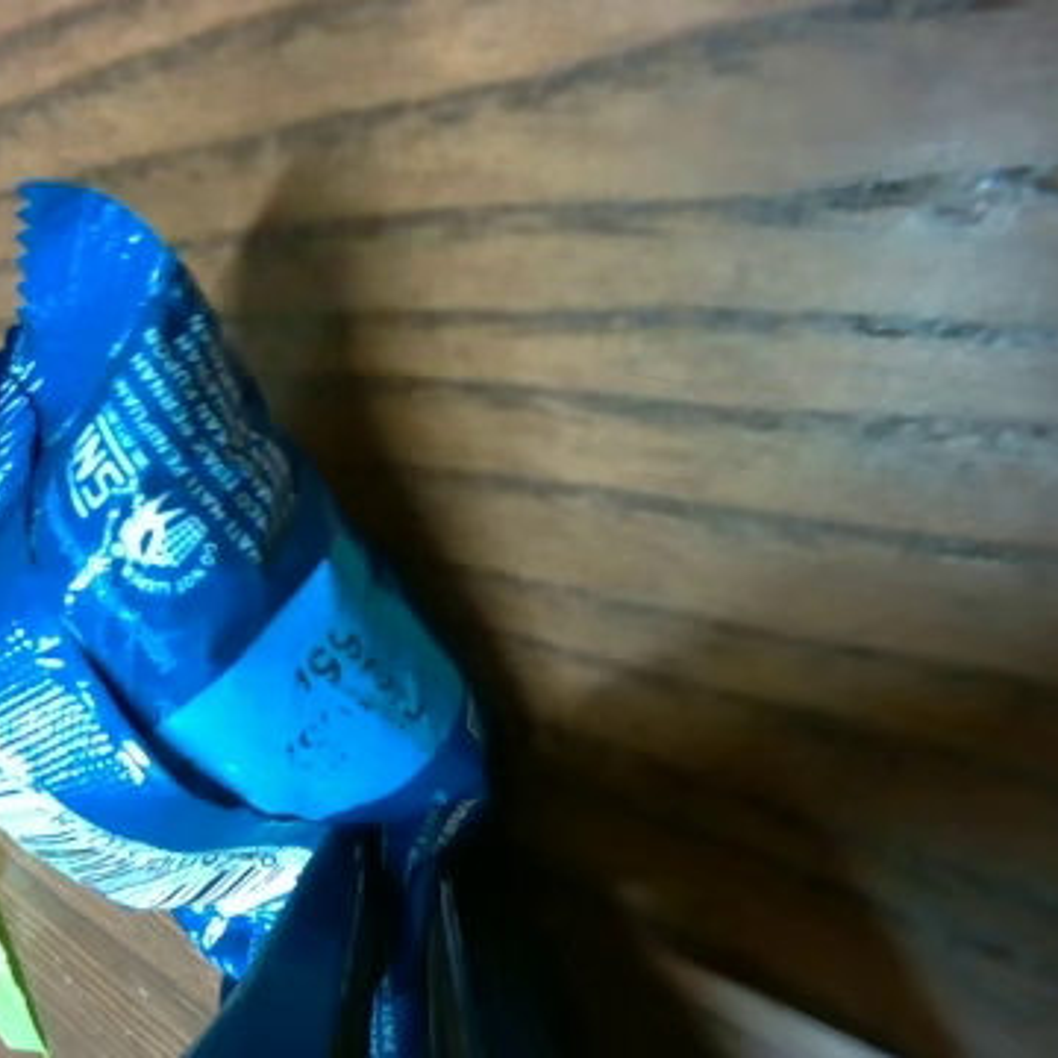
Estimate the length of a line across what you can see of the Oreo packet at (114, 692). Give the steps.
Physical size ~ 4.2 cm
Opposite edges: (0, 826), (310, 465)
Size in the image = sqrt((310 - 0)**2 + (826 - 465)**2) = 476 px
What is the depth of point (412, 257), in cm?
8.1
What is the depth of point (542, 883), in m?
0.10
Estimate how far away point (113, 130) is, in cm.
9.9
